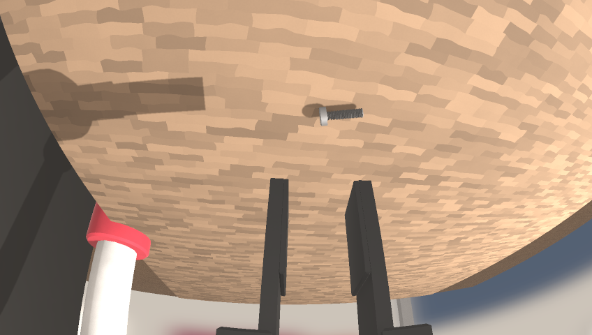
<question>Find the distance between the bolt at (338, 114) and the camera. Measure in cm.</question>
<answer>17.0</answer>
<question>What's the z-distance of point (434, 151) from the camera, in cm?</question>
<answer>21.4</answer>
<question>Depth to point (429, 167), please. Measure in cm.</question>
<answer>23.2</answer>
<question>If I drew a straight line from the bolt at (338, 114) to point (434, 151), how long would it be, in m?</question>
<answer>0.097</answer>
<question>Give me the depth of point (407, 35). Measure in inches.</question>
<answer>5.3</answer>
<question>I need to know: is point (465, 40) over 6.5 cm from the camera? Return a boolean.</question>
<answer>True</answer>
